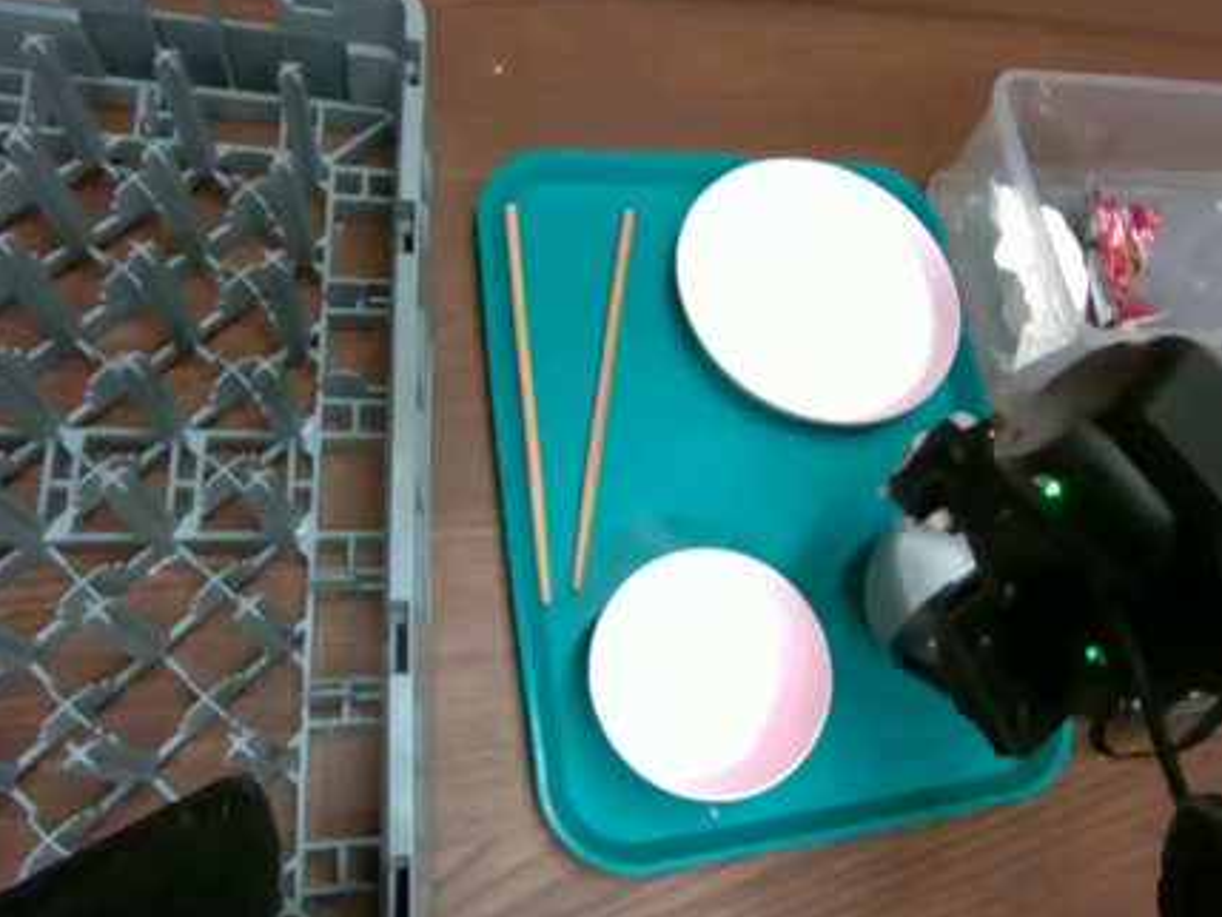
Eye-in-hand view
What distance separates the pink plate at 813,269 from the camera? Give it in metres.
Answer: It's 0.593 m away.
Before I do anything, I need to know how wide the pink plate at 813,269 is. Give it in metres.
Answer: Close to 0.185 m.
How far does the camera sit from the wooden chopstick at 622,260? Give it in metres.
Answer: Maybe 0.558 m.
